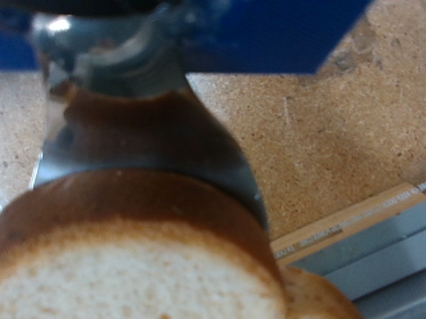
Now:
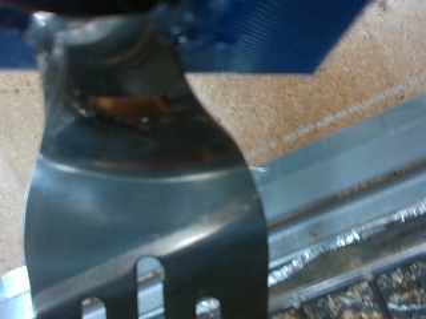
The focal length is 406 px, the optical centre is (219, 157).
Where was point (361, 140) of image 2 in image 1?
[377, 245]
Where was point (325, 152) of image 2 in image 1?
[342, 257]
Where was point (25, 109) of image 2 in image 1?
[16, 182]
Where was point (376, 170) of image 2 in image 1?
[391, 275]
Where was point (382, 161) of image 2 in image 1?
[397, 266]
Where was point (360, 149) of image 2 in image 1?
[376, 254]
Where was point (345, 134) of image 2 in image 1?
[361, 239]
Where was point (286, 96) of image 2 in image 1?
[287, 158]
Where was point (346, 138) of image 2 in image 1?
[362, 243]
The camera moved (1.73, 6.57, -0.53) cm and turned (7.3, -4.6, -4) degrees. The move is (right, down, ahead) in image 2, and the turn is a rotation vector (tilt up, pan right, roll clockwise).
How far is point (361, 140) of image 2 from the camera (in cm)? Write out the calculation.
In image 1: (377, 245)
Lens distortion: small
With the camera's turn undone = (377, 245) rotated by (-7.3, 4.6, 4) degrees = (414, 318)
Disparity in y = 318 − 140 = 178 px
Pixels from centre = 318 − 157 = 161 px
Depth = (focal length × move down − pixels from centre × move ahead) ÷ disparity = (406 × 6.57 − 161 × (-0.53)) ÷ 178 = (2667.42 − (-85.33)) ÷ 178 = 2752.75 ÷ 178 = 15.5 cm
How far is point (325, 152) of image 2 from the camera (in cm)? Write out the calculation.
In image 1: (342, 257)
Lens distortion: small
With the camera's turn undone = (342, 257) rotated by (-7.3, 4.6, 4) degrees = (375, 328)
Disparity in y = 328 − 152 = 176 px
Pixels from centre = 328 − 157 = 171 px
Depth = (focal length × move down − pixels from centre × move ahead) ÷ disparity = (406 × 6.57 − 171 × (-0.53)) ÷ 176 = (2667.42 − (-90.63)) ÷ 176 = 2758.05 ÷ 176 = 15.7 cm
